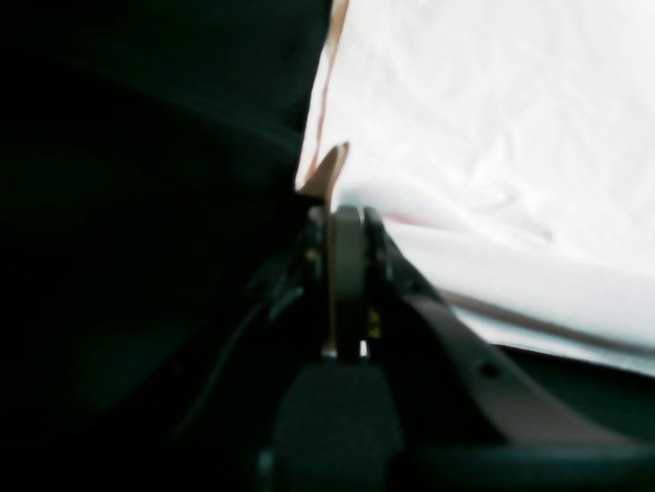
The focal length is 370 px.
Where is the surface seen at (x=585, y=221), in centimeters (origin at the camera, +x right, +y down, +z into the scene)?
(15.4, -1.4, 21.5)

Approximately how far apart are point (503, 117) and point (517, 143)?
0.018m

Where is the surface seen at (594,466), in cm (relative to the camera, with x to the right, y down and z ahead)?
(2.9, 2.4, 3.9)

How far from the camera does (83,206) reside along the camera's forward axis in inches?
7.04

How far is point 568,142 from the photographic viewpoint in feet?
0.737

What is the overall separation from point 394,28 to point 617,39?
16.1 cm

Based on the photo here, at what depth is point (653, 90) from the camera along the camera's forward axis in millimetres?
242

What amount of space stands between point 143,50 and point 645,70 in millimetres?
316

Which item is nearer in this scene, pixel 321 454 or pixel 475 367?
pixel 475 367

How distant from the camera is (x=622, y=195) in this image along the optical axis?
225 millimetres

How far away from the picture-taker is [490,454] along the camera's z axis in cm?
3.9

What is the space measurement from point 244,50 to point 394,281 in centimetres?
16.9

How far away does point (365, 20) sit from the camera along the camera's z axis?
219 mm

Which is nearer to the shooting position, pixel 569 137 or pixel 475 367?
pixel 475 367

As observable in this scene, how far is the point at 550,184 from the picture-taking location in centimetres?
21.8

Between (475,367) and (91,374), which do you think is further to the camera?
(91,374)

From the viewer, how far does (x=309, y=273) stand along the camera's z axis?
0.092 meters

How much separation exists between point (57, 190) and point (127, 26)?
0.089 metres

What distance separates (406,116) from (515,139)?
6.9 cm

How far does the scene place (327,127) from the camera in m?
0.205

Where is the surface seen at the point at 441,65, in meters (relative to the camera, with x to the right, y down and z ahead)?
(0.069, -0.108, 0.222)
